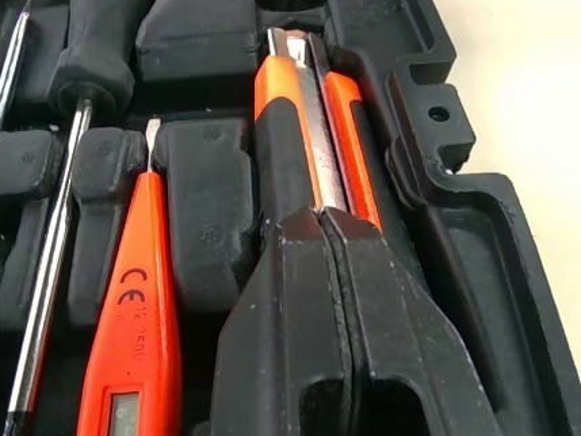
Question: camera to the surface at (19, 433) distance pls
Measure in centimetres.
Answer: It's 10 centimetres away.

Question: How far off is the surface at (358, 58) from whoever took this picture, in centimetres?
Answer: Somewhere near 15 centimetres.

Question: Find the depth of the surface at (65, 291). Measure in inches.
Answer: Roughly 5 inches from the viewpoint.

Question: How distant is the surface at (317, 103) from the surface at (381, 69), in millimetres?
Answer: Straight line: 20 millimetres.

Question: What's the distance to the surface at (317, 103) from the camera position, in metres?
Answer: Its depth is about 0.14 metres.

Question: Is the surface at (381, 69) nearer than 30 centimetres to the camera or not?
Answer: yes

